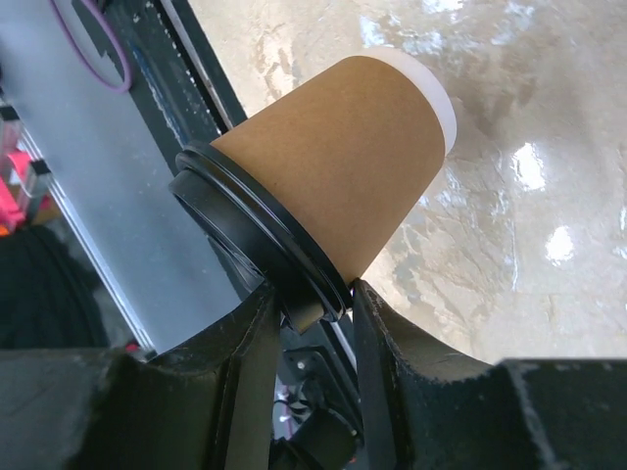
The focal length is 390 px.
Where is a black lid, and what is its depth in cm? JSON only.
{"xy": [227, 203], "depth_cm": 12.4}
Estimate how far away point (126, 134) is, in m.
0.479
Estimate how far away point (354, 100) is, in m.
0.151
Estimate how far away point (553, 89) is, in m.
0.194
